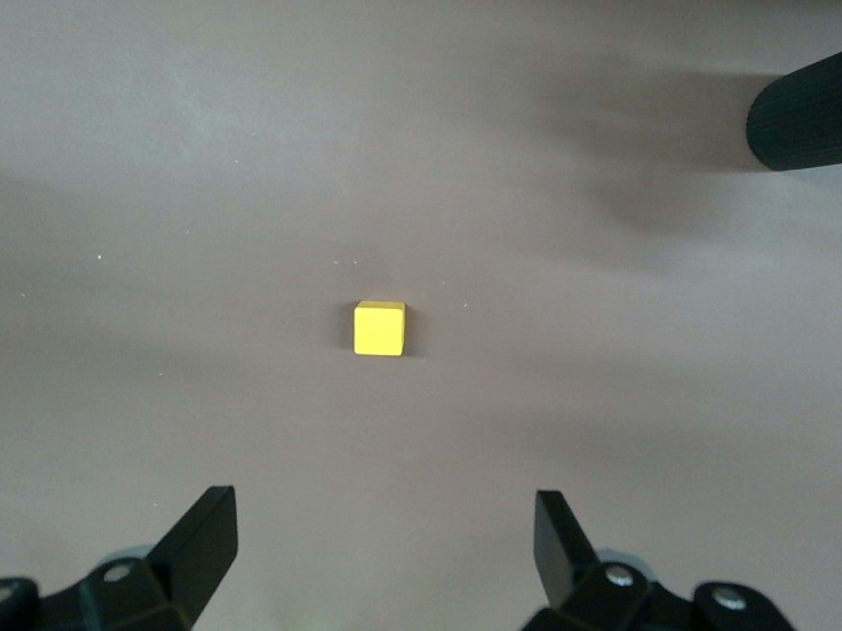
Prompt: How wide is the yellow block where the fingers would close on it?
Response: 5.2 centimeters

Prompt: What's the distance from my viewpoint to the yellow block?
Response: 52.2 centimeters

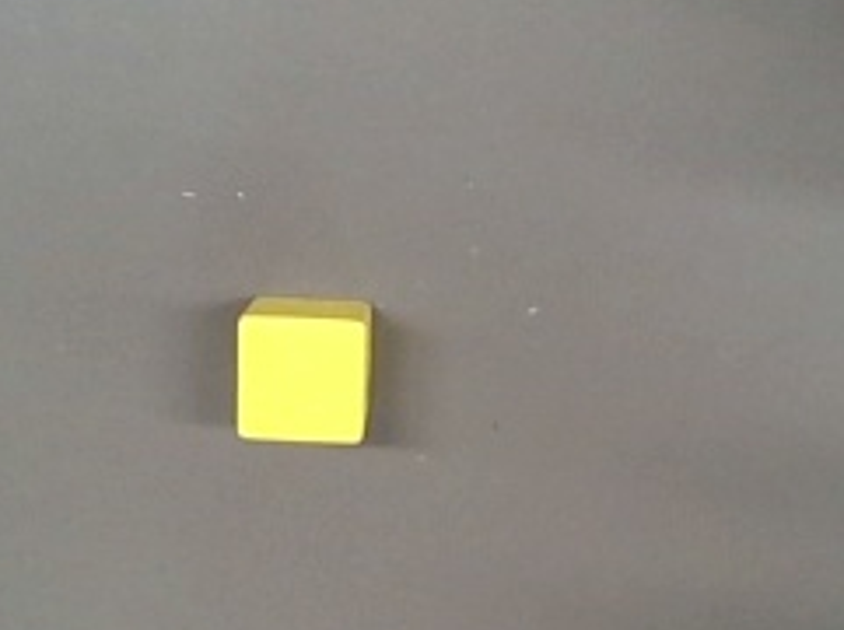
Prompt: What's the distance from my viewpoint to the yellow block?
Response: 52.2 centimeters

